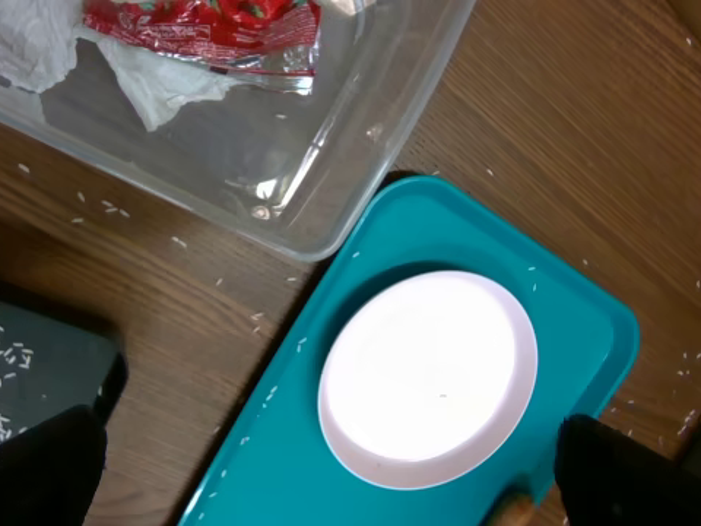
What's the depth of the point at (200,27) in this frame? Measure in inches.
About 9.5 inches
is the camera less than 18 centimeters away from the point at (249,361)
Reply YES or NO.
NO
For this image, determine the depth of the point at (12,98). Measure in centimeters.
About 24.5 centimeters
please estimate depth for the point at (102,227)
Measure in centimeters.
About 29.4 centimeters
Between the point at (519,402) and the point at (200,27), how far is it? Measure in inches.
About 14.7 inches
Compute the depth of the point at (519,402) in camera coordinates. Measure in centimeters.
About 41.7 centimeters
